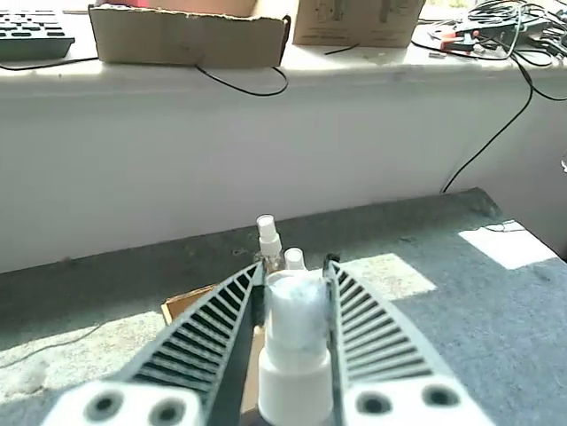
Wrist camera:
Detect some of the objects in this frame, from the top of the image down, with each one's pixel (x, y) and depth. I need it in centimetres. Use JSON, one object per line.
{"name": "cardboard box", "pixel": [374, 23], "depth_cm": 52.2}
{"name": "cardboard box", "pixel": [121, 34], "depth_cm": 36.9}
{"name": "black keyboard", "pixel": [25, 35], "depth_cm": 35.9}

